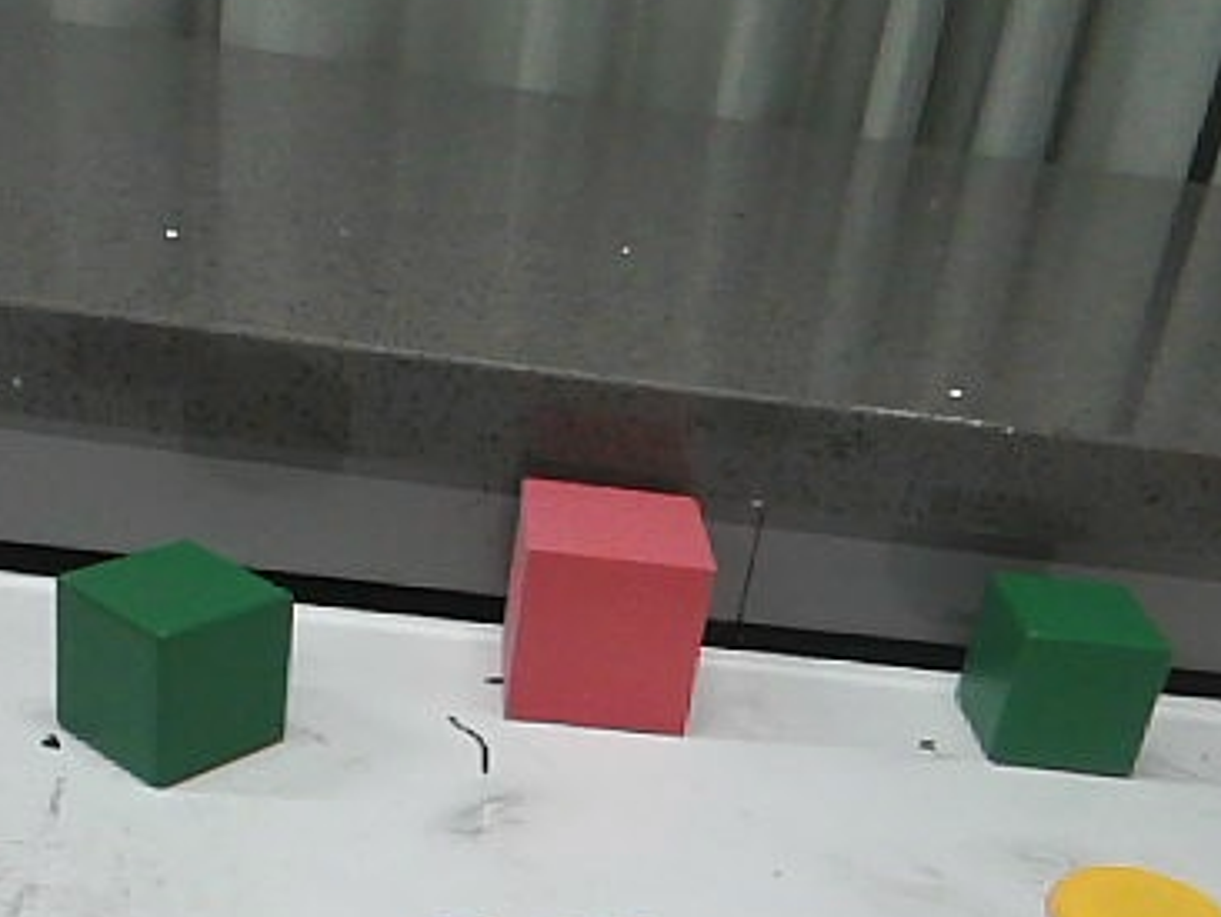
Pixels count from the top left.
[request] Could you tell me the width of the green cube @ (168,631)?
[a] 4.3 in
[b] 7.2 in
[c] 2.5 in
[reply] c
